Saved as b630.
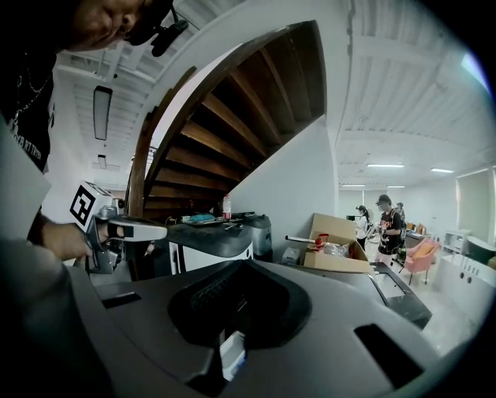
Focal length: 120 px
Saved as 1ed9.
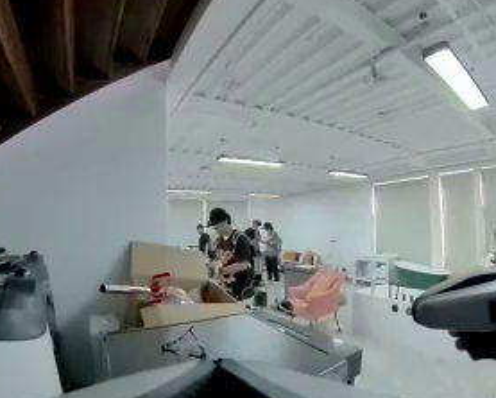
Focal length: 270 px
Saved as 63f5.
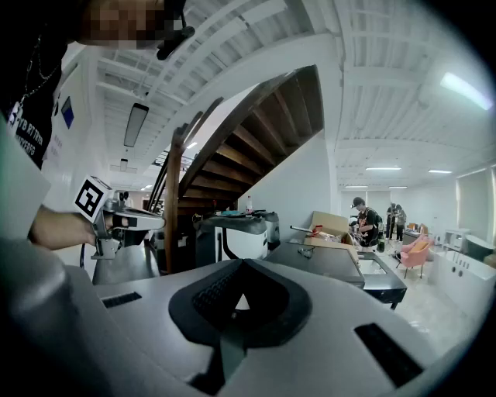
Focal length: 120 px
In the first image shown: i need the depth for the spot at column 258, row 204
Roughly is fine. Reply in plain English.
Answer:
The spot at column 258, row 204 sits 1.8 meters from the camera.
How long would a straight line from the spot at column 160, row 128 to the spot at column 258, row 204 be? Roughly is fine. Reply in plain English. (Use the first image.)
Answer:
Taking depth into account, the spot at column 160, row 128 and the spot at column 258, row 204 are 1.6 meters apart.
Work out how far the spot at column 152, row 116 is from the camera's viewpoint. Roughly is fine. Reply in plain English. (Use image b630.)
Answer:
From the look of it, the spot at column 152, row 116 is 1.0 meters from the camera.
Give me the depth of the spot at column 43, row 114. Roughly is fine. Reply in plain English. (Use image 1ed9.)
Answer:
The range from the camera to the spot at column 43, row 114 is 1.4 meters.
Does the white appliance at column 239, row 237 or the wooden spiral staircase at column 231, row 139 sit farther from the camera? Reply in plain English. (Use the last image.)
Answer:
Checking the white appliance at column 239, row 237 against the wooden spiral staircase at column 231, row 139, the farther from the camera turns out to be the wooden spiral staircase.
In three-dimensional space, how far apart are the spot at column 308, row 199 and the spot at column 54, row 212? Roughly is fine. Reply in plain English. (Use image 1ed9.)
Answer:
The 3D distance between the spot at column 308, row 199 and the spot at column 54, row 212 comes to 6.8 meters.
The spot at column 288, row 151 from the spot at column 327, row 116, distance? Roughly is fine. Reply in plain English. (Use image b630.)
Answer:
The distance of the spot at column 288, row 151 from the spot at column 327, row 116 is about 0.7 meters.
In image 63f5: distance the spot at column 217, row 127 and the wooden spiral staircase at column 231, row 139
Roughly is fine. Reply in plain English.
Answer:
As the crow flies, the spot at column 217, row 127 to the wooden spiral staircase at column 231, row 139 is 0.2 meters.
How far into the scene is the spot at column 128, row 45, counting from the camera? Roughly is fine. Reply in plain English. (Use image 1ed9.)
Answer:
From the look of it, the spot at column 128, row 45 is 1.6 meters from the camera.
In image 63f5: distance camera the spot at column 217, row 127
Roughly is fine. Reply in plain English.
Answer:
The distance from the camera to the spot at column 217, row 127 is 1.1 meters.
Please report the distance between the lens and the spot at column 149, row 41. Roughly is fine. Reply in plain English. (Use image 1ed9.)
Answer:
The spot at column 149, row 41 sits 1.6 meters from the camera.
